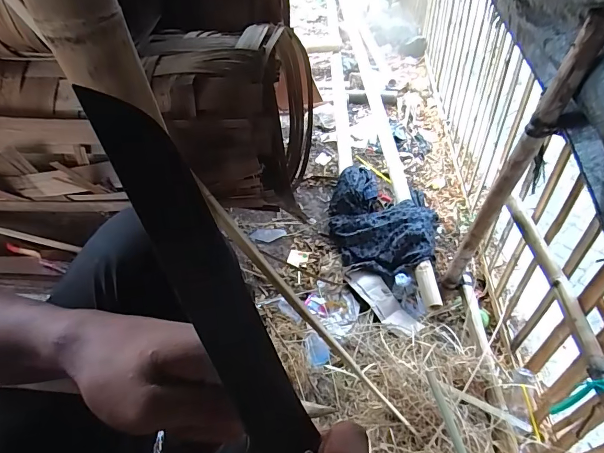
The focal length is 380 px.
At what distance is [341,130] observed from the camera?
190.8 centimetres

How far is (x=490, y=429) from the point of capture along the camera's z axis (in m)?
0.971

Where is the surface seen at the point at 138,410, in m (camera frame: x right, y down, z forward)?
(-0.078, 0.088, 0.183)

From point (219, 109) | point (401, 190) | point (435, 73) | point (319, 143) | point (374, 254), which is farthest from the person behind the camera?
point (435, 73)

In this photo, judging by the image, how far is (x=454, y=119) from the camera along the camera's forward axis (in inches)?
75.86

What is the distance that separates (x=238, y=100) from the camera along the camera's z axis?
607 millimetres

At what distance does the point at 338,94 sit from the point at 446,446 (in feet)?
5.525

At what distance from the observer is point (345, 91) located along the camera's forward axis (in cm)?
208.5

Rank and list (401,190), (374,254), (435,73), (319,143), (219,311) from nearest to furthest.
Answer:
(219,311) < (374,254) < (401,190) < (319,143) < (435,73)

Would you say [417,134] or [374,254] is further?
[417,134]

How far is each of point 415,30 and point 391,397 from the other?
2.262 meters

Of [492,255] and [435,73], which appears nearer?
[492,255]

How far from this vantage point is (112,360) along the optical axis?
200 millimetres

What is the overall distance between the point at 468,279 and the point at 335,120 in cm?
104.5

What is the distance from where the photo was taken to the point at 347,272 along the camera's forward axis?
1.366 metres

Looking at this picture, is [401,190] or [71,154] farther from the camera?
[401,190]

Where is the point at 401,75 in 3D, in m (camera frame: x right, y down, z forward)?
(0.595, -0.905, 2.312)

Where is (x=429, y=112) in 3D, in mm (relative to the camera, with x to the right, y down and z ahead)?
(690, -617, 2079)

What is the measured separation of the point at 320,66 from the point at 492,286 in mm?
1605

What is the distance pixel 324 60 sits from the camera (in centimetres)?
230.3

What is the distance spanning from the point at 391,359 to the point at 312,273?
15.81 inches

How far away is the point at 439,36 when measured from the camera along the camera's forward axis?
2.150 m

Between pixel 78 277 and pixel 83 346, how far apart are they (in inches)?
3.24
